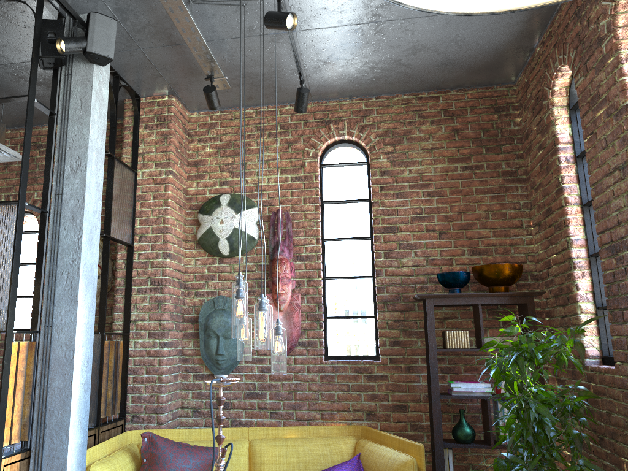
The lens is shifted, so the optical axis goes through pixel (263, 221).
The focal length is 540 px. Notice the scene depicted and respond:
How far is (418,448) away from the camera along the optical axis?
3.22 meters

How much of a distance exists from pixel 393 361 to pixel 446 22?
236 cm

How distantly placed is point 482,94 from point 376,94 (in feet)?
2.69

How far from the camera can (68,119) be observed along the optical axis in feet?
10.3

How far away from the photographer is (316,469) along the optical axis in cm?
361

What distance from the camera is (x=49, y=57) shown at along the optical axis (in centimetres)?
311

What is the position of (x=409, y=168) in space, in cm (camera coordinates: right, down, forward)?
(116, -41, 424)

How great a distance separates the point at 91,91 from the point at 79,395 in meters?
1.72

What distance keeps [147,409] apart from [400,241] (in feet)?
7.36

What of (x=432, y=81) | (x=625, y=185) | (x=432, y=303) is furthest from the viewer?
(x=432, y=81)

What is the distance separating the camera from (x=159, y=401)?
3.87 metres

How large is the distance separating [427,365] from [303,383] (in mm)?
913

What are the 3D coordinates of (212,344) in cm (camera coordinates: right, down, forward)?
(-38, 94, 416)

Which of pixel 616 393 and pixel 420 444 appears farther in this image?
pixel 420 444

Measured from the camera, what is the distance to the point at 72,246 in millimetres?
2985

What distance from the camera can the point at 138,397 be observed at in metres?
3.91

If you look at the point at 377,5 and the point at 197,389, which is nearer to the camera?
the point at 377,5

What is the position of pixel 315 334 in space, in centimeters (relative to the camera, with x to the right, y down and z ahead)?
(40, 86, 412)

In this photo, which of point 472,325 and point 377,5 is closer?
point 377,5

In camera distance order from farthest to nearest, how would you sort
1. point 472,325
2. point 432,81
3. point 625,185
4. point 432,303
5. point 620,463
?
point 432,81, point 472,325, point 432,303, point 620,463, point 625,185

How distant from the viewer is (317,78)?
4.14 metres

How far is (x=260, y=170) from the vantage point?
448 cm

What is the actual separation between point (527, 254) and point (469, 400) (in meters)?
1.13
